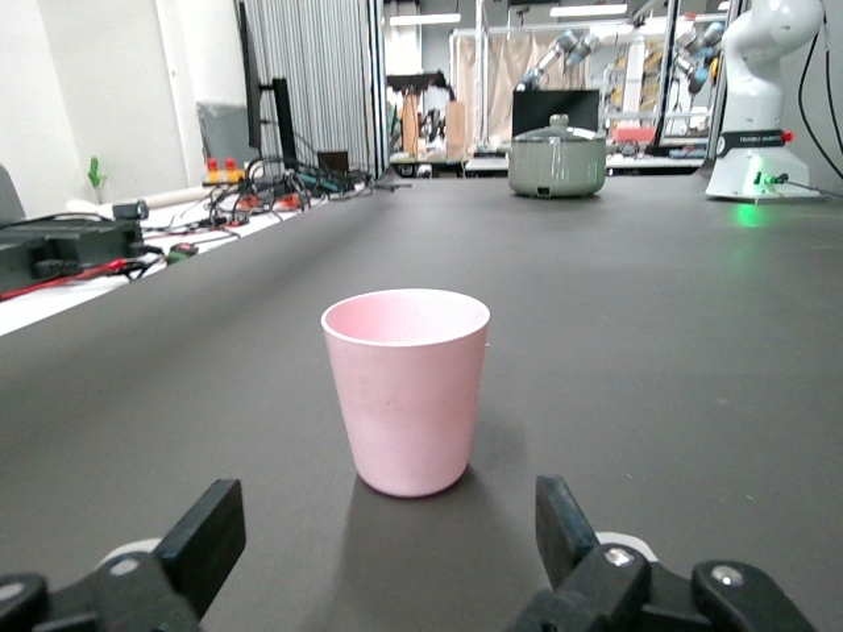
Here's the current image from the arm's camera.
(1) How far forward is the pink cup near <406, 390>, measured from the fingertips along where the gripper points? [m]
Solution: 0.045 m
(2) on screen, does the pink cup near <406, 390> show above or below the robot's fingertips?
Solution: above
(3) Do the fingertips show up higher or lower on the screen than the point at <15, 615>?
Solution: higher
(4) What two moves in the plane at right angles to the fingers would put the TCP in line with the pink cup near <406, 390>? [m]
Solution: right: 0.002 m / up: 0.031 m
